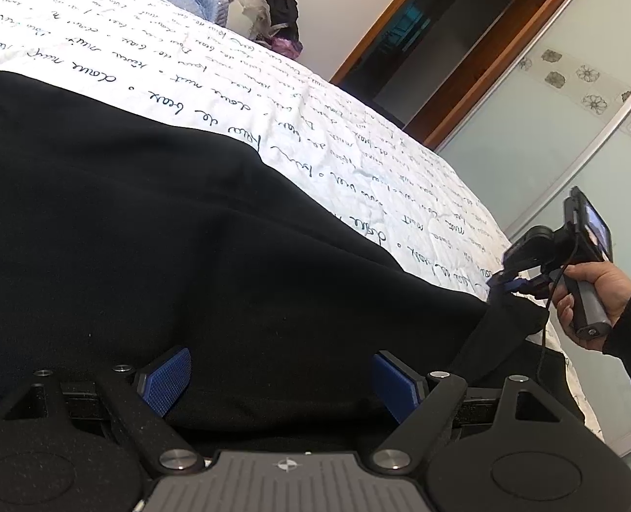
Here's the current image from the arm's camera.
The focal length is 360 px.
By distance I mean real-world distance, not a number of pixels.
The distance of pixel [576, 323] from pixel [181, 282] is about 34.7 centimetres.
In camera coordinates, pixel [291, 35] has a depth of 204.3 centimetres.
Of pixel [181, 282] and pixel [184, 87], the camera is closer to pixel [181, 282].
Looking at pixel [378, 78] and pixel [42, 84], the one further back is pixel [378, 78].
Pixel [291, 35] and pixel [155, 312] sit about 238.8 centimetres from each other.
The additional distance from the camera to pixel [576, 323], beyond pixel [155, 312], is 13.8 centimetres.
